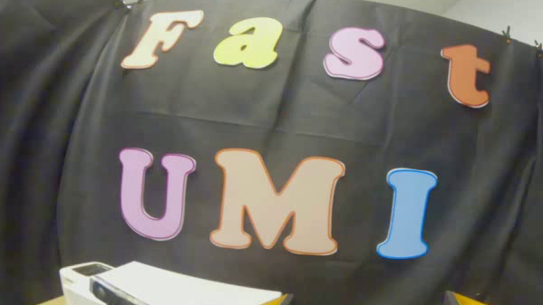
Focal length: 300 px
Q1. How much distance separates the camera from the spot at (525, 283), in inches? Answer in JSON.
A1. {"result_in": 20.5}

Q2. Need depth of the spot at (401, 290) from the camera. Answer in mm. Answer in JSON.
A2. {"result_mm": 699}

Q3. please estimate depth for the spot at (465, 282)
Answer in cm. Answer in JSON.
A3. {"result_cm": 68.5}

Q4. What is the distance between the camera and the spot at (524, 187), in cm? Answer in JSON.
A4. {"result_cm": 66.4}

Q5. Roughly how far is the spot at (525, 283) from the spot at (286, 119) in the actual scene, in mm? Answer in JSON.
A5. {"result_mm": 921}

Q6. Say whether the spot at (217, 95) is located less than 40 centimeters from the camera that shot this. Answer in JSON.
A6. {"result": false}

